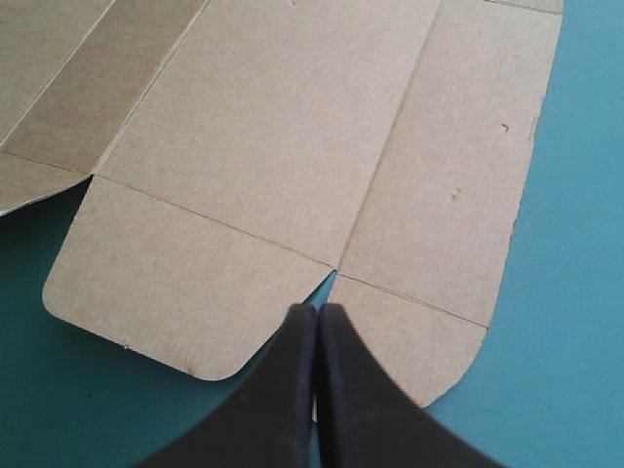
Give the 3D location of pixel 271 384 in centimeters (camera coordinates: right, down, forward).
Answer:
(-0.7, 2.9, 8.2)

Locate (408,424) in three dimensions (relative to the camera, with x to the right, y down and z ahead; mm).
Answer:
(14, 31, 71)

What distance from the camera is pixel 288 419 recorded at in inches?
2.79

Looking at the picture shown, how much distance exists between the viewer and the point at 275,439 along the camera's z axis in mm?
65

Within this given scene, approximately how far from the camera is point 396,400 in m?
0.079

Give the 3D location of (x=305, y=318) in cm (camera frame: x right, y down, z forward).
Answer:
(-0.1, 2.4, 10.8)

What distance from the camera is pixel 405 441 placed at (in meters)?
0.066

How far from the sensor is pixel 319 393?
0.100 meters

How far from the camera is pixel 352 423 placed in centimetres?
7.0

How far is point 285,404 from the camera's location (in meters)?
0.076

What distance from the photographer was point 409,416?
0.241 feet

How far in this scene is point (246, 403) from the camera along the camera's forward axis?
0.249 feet
